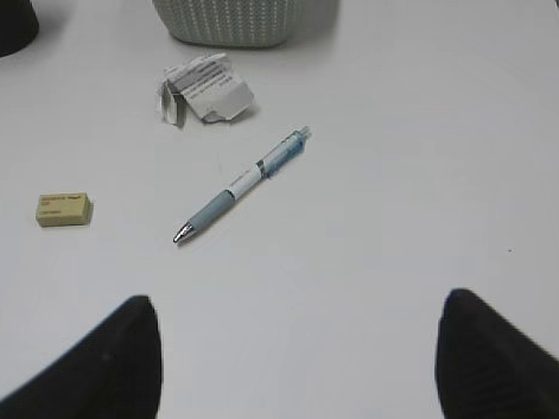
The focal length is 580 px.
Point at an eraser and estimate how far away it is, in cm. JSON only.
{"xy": [57, 208], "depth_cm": 40.3}
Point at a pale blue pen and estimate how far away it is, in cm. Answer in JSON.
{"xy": [291, 147], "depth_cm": 45.0}
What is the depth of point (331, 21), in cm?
56.3
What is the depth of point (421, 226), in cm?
41.5
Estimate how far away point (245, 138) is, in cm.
46.4
